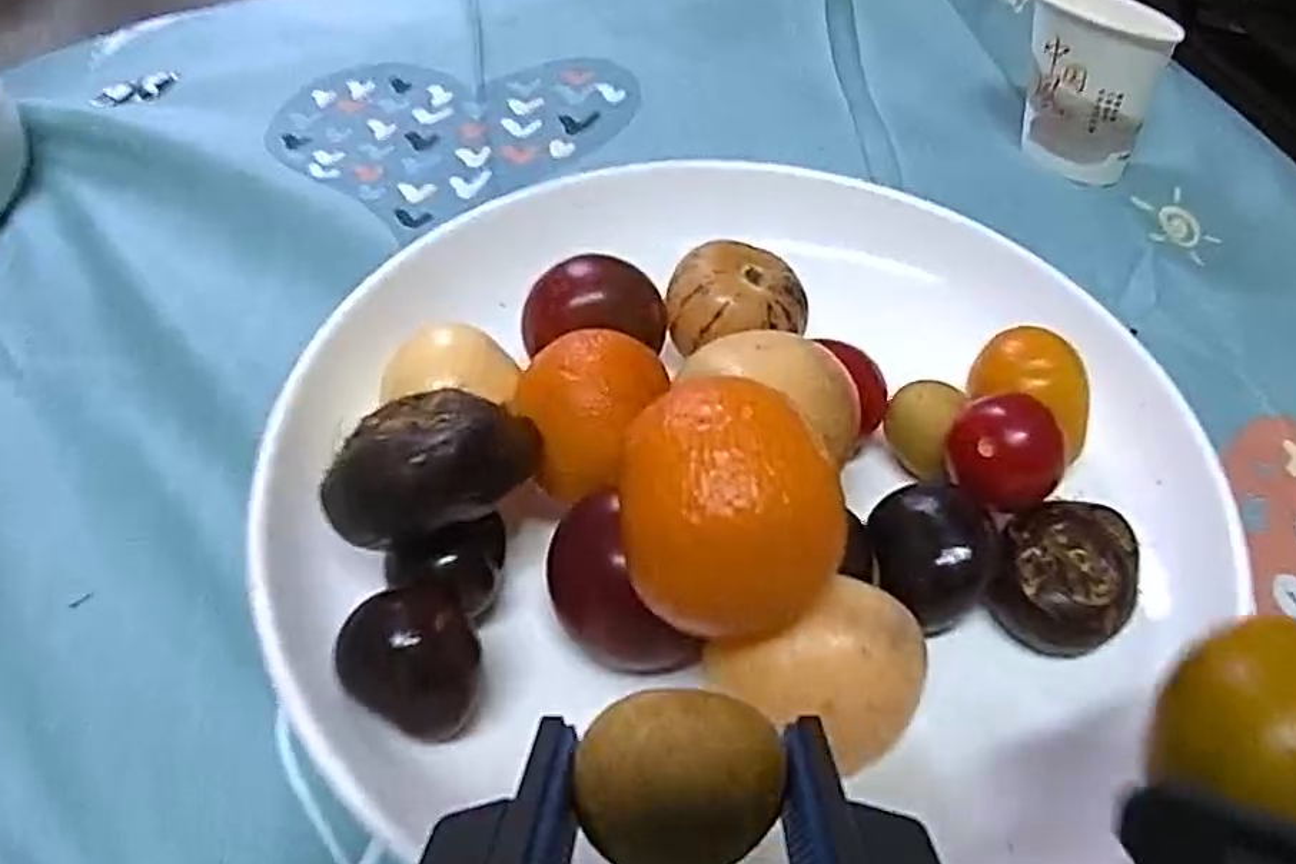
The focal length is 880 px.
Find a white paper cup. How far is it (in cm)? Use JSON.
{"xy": [1100, 50], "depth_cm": 30.4}
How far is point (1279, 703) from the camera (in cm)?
10.3
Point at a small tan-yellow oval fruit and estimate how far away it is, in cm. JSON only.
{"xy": [678, 773], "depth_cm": 10.6}
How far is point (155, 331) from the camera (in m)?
0.268
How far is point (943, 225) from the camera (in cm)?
27.6
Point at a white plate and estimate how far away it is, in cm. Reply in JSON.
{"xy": [1020, 754], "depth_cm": 19.3}
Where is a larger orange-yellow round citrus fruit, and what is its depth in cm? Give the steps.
Pixel: (734, 528)
Endpoints: (721, 378), (742, 636)
Size in pixels = √((742 − 721)² + (636 − 378)²) = 259 px
Real size ≈ 4.5 cm
Distance = focal length × real size ÷ size in pixels = 880 × 4.5 ÷ 259 = 15.3 cm
